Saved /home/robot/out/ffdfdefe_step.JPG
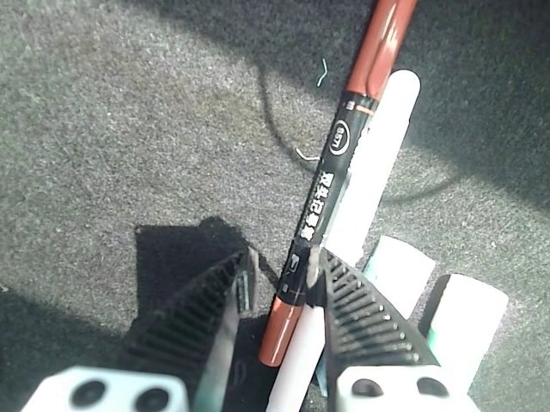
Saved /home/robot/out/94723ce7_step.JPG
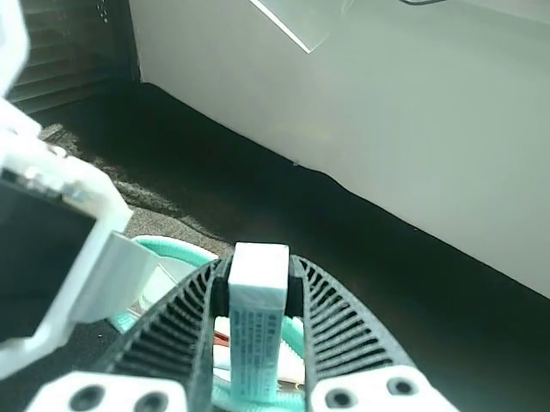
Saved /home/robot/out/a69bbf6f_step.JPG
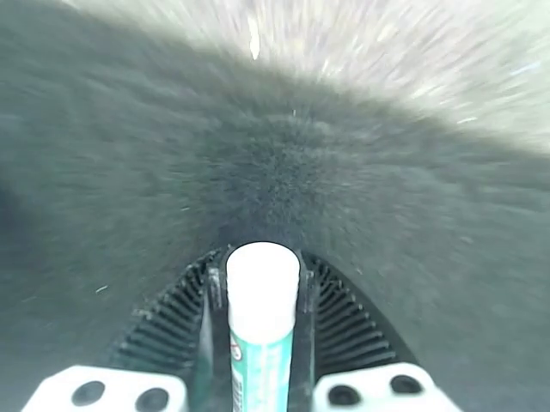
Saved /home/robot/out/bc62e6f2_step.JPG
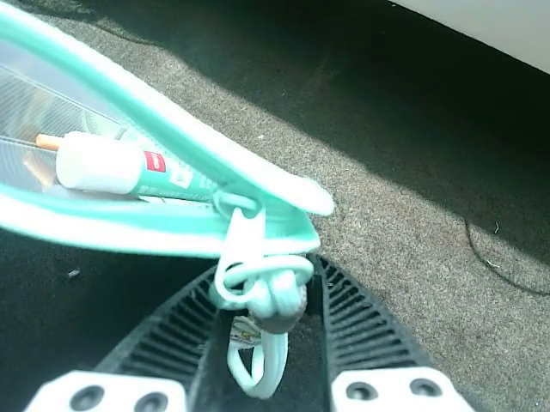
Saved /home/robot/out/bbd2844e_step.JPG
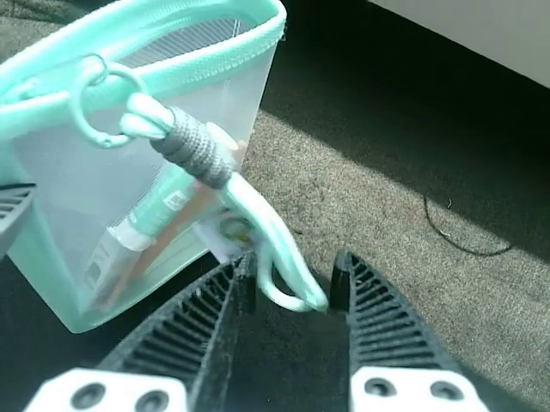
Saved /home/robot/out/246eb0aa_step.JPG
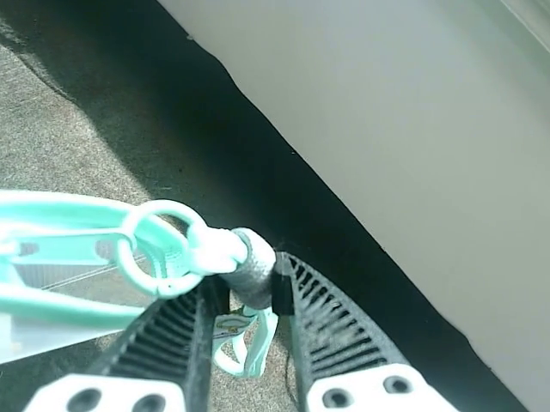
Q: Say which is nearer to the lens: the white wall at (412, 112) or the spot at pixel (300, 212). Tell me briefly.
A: The white wall at (412, 112) is nearer.
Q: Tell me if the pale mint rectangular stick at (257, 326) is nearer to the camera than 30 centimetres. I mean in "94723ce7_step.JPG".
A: Yes.
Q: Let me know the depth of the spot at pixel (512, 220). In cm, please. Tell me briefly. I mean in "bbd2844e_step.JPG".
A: 33.5 centimetres or so.
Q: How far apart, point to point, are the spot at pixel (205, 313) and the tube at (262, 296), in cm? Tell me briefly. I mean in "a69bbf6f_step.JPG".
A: It's about 1.6 centimetres.
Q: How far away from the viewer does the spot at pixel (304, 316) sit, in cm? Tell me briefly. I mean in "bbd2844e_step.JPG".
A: Its depth is about 30.7 centimetres.
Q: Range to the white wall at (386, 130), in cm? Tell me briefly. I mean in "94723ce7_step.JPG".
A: Roughly 42.5 centimetres.
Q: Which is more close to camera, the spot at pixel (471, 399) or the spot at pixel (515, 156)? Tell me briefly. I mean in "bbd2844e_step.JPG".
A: It looks like the spot at pixel (471, 399) is nearer.
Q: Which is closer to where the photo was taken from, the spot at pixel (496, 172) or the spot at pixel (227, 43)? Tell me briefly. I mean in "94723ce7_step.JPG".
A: Going with the spot at pixel (496, 172).
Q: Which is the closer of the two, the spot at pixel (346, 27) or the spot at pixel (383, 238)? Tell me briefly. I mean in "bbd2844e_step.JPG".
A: That's the spot at pixel (383, 238).
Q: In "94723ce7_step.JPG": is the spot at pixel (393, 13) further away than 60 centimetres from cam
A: No.
